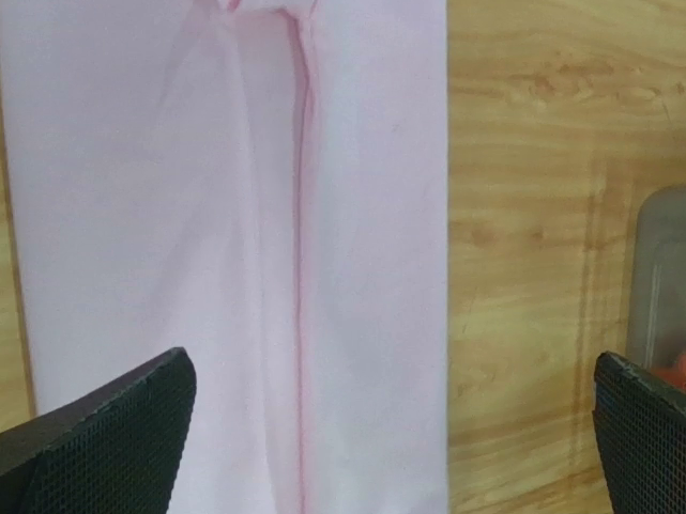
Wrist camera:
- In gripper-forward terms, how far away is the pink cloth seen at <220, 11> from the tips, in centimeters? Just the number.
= 23.6
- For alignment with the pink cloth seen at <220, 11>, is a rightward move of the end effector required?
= no
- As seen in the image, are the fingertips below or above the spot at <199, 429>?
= above
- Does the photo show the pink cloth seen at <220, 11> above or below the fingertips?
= above
